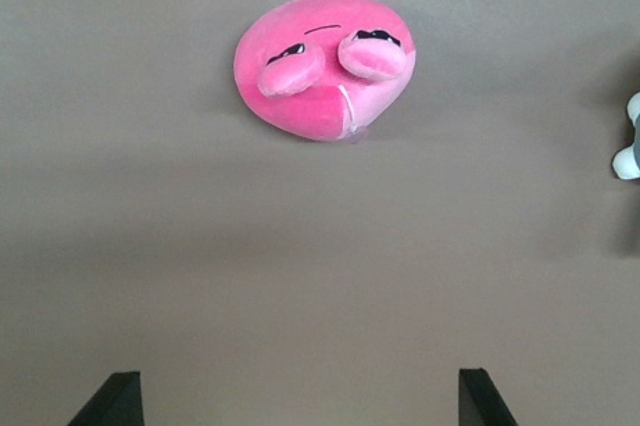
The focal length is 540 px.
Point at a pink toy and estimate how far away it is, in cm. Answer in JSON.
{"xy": [328, 58], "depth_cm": 47.1}
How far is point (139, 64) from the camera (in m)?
0.620
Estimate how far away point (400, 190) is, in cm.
67.2
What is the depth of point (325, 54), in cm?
47.3
